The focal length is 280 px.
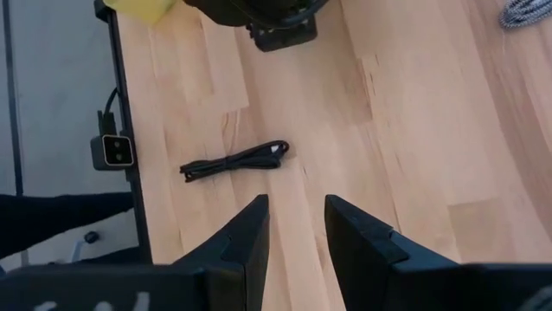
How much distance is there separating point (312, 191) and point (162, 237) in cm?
22.7

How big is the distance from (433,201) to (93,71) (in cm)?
192.1

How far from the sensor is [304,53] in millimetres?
340

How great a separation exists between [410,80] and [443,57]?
0.124 feet

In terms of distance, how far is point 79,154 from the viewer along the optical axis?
1636 millimetres

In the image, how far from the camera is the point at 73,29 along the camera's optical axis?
1.73m

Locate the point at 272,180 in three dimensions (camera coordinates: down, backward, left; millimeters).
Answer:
(31, -343, 4)

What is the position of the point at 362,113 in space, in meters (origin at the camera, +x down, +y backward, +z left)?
(-0.046, -0.313, -0.097)

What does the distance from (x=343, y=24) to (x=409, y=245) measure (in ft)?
1.04

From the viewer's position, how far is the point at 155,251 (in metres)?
0.40

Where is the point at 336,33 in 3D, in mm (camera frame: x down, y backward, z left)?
(-144, -329, -71)

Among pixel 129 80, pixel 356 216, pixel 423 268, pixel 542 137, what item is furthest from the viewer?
pixel 129 80

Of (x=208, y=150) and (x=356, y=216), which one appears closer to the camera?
(x=356, y=216)

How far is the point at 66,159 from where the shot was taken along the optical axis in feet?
5.49

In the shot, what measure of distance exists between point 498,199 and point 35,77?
2.45 metres

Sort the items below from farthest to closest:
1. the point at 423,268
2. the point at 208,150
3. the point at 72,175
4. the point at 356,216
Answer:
the point at 72,175
the point at 208,150
the point at 356,216
the point at 423,268

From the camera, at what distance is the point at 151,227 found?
15.74 inches

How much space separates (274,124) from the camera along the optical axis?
34.7cm

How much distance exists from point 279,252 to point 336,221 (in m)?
0.26

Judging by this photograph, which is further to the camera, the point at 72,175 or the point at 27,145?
the point at 27,145

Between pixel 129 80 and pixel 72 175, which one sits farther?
pixel 72 175

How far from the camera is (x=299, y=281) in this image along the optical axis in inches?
12.77

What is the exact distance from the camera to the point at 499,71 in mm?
273
